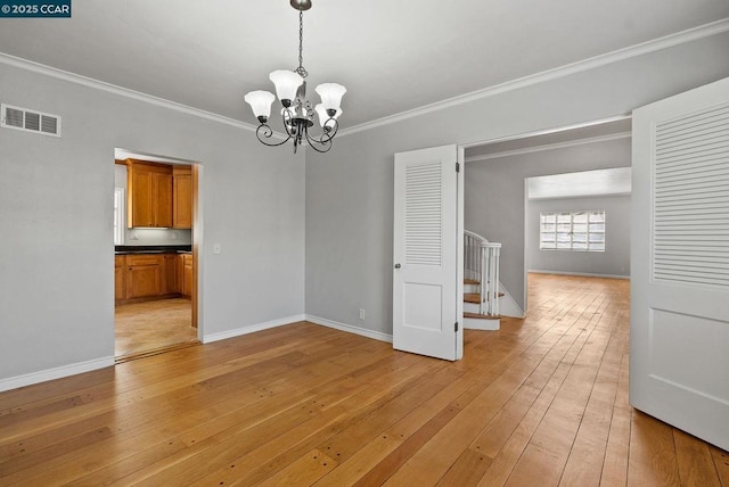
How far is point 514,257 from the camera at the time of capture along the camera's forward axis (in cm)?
573

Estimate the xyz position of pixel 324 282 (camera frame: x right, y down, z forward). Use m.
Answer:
(-0.59, 0.57, 5.00)

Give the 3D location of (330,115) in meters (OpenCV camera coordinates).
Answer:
(-0.23, -0.87, 2.34)

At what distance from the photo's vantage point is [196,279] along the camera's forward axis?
14.5ft

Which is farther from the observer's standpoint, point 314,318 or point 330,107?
point 314,318

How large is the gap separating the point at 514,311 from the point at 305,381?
155 inches

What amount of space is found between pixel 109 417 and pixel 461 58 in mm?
3778

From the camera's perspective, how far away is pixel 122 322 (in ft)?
16.5

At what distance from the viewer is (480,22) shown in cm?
231

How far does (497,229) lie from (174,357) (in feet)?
16.7

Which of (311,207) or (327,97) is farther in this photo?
(311,207)

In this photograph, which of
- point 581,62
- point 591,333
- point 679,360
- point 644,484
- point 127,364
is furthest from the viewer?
point 591,333

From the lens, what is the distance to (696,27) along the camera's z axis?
235 centimetres

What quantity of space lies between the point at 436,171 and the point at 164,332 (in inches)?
158

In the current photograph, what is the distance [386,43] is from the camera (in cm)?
256

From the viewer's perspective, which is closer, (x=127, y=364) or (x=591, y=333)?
(x=127, y=364)

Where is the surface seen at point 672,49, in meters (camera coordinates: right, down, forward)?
(2.23, -1.41, 2.50)

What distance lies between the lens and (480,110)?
137 inches

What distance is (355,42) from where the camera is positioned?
8.34 ft

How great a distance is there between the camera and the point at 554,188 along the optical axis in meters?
9.30

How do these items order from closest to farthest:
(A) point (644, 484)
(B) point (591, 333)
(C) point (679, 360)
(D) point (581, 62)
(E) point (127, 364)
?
(A) point (644, 484)
(C) point (679, 360)
(D) point (581, 62)
(E) point (127, 364)
(B) point (591, 333)

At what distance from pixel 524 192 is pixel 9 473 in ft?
20.7

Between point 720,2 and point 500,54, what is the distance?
4.12ft
